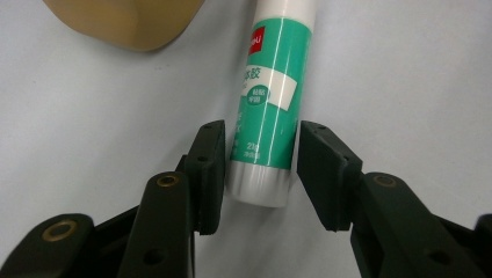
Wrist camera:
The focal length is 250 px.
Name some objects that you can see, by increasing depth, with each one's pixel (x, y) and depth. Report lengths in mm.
- brown plastic object: [132, 24]; 91 mm
- green glue stick: [266, 126]; 92 mm

